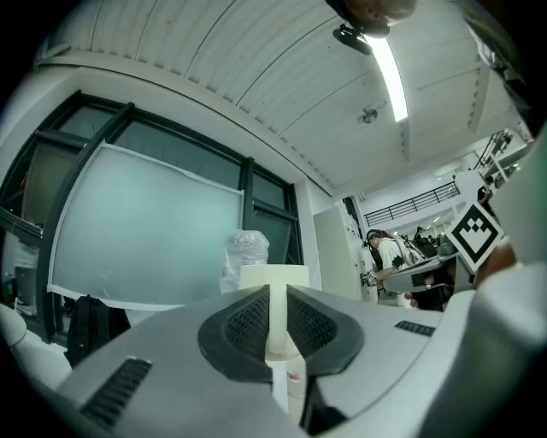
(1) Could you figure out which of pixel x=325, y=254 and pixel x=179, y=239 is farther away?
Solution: pixel x=325, y=254
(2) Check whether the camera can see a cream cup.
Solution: yes
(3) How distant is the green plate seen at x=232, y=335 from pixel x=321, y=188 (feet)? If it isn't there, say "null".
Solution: null
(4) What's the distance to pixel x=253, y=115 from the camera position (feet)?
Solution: roughly 4.8 feet
